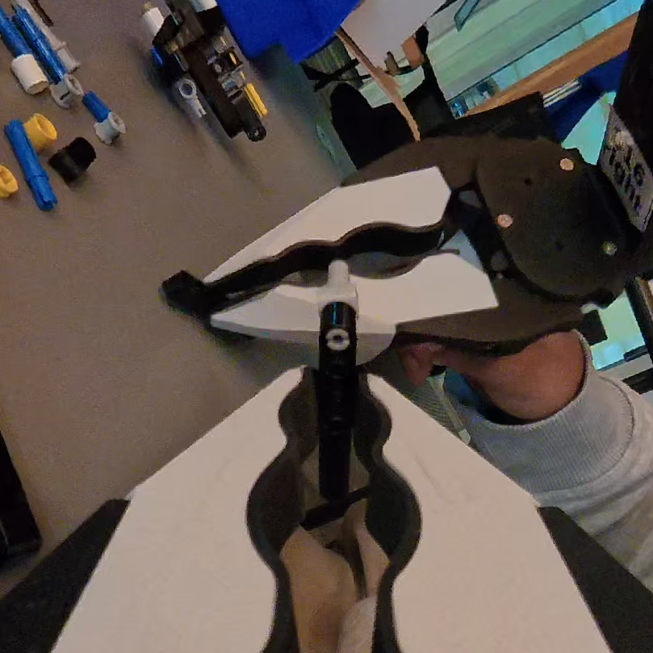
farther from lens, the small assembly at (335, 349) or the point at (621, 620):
The small assembly at (335, 349).
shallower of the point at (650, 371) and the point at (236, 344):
The point at (236, 344).
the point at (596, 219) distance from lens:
10.3 inches.
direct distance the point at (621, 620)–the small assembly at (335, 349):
3.2 inches.
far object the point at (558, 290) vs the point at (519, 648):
The point at (558, 290).
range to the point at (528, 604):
2.9 inches.
